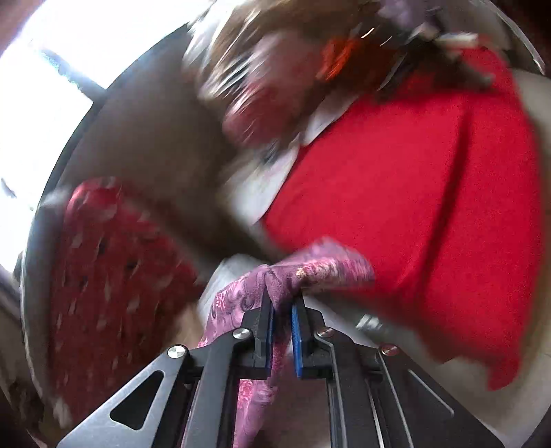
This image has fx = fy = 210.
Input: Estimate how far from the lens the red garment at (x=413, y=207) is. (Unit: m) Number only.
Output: 0.15
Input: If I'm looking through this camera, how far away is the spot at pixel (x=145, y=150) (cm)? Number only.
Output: 47
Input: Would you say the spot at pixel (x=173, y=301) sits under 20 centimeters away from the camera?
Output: no
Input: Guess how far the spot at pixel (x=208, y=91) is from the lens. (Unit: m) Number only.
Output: 0.39
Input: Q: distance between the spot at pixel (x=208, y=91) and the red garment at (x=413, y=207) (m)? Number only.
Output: 0.47
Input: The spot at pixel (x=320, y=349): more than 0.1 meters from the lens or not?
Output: no
